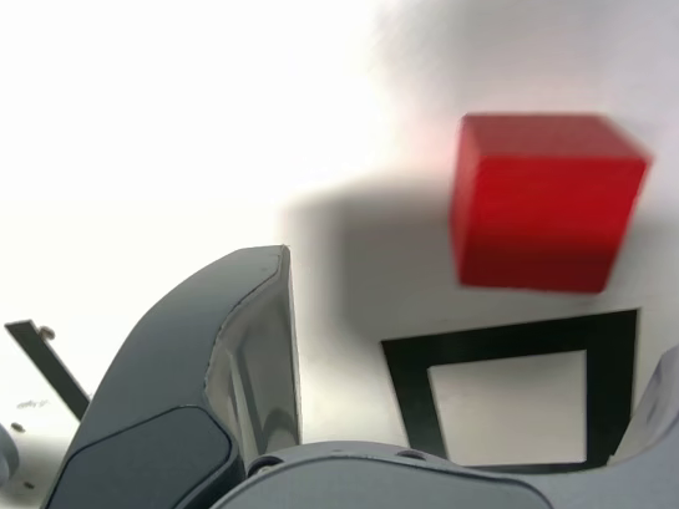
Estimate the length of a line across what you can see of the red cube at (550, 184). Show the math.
Physical size ≈ 5.2 cm
Opposite edges: (544, 290), (555, 115)
Apparent size = √((555 - 544)² + (290 - 115)²) = 175 px
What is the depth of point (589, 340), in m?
0.191
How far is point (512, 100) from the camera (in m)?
0.148
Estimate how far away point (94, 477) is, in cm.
6.7
